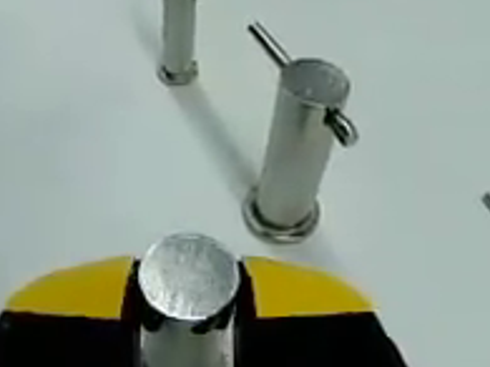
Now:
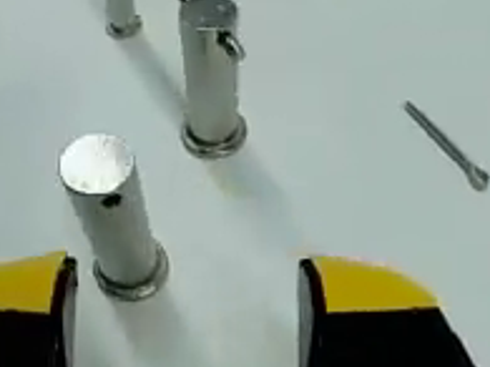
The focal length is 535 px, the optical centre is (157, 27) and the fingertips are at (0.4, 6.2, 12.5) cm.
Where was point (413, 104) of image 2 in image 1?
out of view
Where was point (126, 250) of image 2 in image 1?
[195, 366]
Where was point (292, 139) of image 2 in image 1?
[367, 226]
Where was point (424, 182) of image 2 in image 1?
out of view
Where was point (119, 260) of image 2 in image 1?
out of view
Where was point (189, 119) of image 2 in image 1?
[258, 195]
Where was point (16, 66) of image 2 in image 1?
[59, 104]
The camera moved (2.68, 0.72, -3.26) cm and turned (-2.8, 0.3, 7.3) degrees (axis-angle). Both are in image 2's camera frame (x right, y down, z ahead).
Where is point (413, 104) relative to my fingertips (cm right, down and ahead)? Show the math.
Match in image 1: out of view, so can't triangulate
Depth by eye ≈ 21.1 cm
Right of the camera ≈ 11.0 cm
Down from the camera ≈ 3.3 cm
From the fingertips = (right, down, depth) − fingertips = (11.0, 3.3, 21.1) − (0.4, 6.2, 12.5) = (10.6, -2.9, 8.6) cm
Would closing now pinch that exact spot? no
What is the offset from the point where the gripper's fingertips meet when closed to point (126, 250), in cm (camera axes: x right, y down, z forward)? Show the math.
Match in image 1: (195, 366)
Lens distortion: too large to triangulate
Depth by eye ≈ 14.3 cm
Right of the camera ≈ -0.9 cm
Down from the camera ≈ 6.4 cm
From the fingertips = (right, down, depth) − fingertips = (-0.9, 6.4, 14.3) − (0.4, 6.2, 12.5) = (-1.3, 0.2, 1.8) cm
Would closing now pinch that exact spot? no
